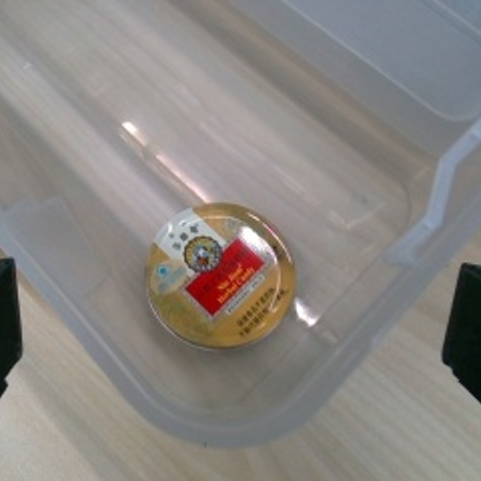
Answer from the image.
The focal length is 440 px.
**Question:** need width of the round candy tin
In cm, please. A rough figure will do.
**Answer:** approx. 7 centimetres

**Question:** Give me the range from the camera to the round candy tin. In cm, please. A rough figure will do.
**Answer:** approx. 20 centimetres

